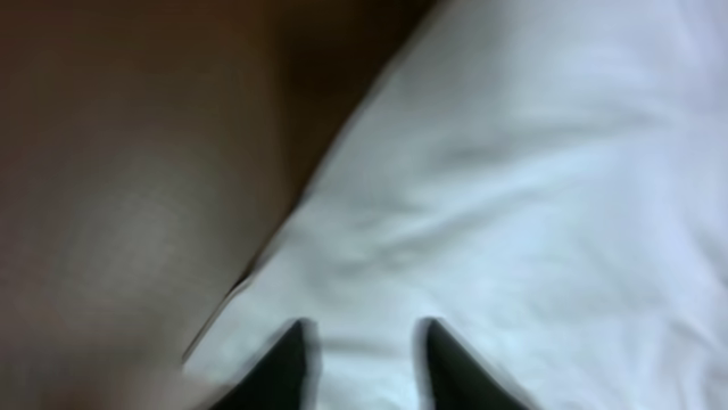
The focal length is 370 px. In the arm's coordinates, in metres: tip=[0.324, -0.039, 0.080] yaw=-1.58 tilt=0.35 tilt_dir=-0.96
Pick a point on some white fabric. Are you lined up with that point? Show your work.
White fabric: at (512, 212)
Spot straight below the gripper: (311, 229)
Gap right in the image ≈ 0.113 m
Gap up in the image ≈ 0.001 m
Image right, in the arm's axes = (cos(yaw), sin(yaw)) = (cos(-1.58), sin(-1.58)) = (-0.009, -1.000)
Image up, in the arm's axes = (-sin(yaw), cos(yaw)) = (1.000, -0.009)
Move = gap right * image right + gap up * image up = 0.113 * (-0.009, -1.000) + 0.001 * (1.000, -0.009) = (0.000, -0.113) m
New position = tip + move = (0.324, -0.039) + (0.000, -0.113) = (0.324, -0.152) m
Distance to move = sqrt(0.000^2 + (-0.113)^2) = 0.113 m
Lined up (within 0.02 m)? 0.113 >= 0.02, so no
